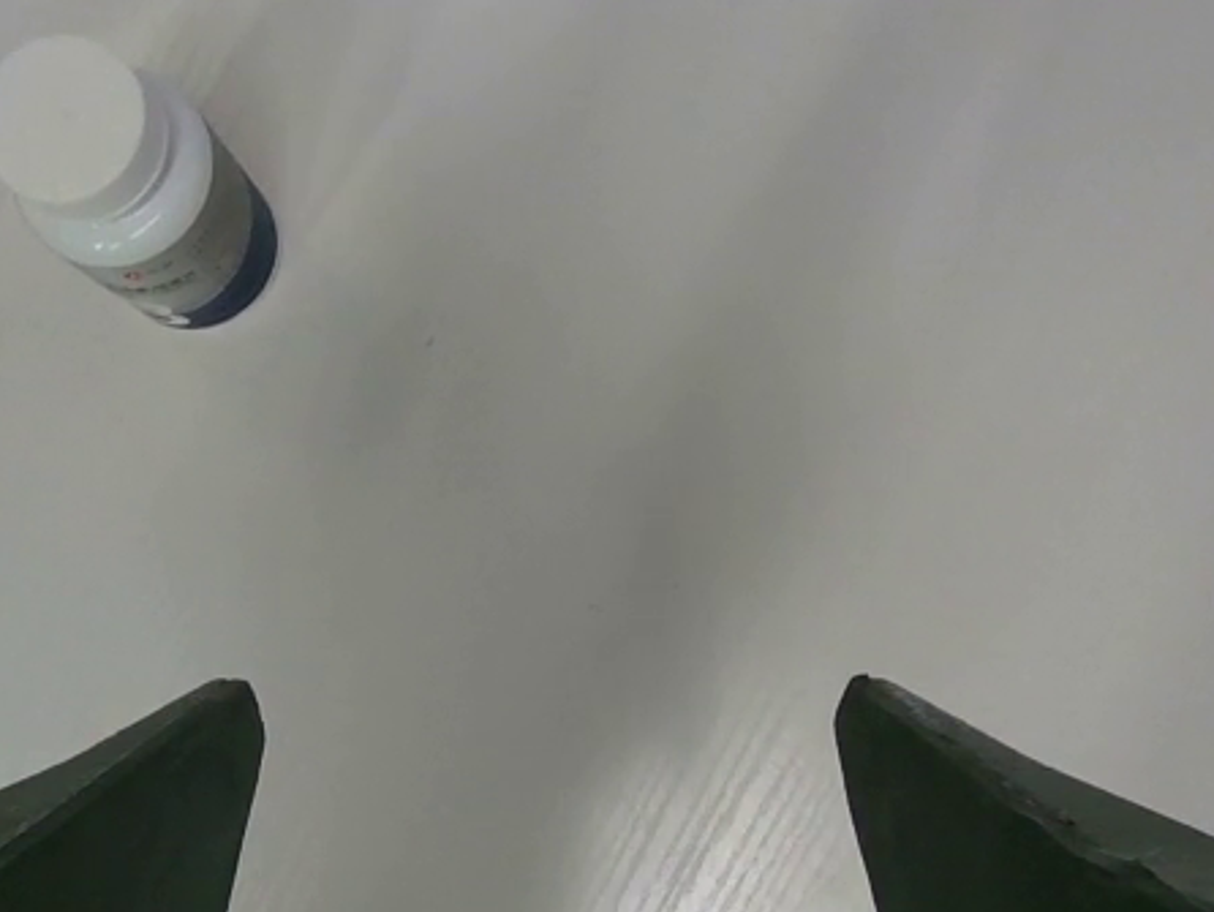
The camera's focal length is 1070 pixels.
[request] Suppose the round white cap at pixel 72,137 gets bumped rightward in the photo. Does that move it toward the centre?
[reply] yes
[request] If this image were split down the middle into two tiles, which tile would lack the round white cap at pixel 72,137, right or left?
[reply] right
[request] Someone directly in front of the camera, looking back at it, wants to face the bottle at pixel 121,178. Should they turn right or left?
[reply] right
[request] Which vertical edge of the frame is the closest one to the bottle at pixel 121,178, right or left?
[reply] left
